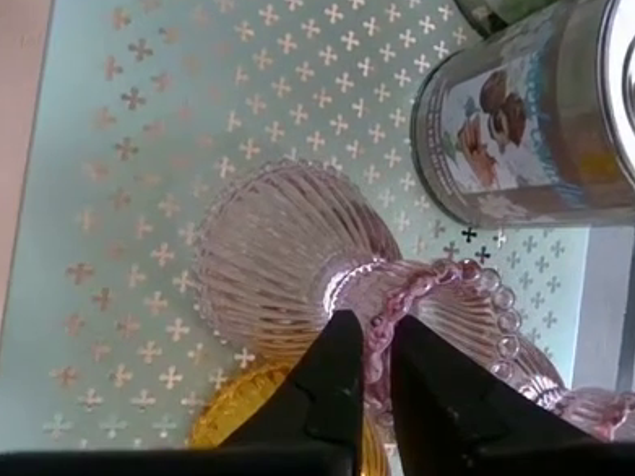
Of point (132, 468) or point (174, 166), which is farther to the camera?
point (174, 166)

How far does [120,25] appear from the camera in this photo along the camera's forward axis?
0.301m

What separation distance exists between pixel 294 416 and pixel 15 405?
28.6 cm

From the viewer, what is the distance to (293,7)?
32.6cm

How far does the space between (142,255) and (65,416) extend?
9.9 cm

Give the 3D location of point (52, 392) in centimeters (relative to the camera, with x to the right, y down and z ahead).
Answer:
(-14.8, 8.6, 29.6)

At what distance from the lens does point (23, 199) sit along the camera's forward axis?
28.8 cm

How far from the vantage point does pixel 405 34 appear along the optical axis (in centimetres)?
31.0

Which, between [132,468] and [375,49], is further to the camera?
[375,49]

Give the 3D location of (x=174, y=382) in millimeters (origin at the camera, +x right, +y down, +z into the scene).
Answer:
(-86, 87, 319)

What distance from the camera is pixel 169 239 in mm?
315

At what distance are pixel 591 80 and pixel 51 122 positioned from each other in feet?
0.872

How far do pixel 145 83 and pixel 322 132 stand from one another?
0.107 meters

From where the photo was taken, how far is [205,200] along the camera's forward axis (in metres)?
0.321

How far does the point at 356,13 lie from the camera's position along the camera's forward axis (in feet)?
1.035

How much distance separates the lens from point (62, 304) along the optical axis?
0.296m

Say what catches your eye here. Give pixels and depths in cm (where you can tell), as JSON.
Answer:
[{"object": "green perforated metal shelf", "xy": [208, 96], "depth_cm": 31.9}, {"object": "amber-orange glass holder", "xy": [249, 413]}]

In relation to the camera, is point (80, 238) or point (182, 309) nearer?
point (80, 238)
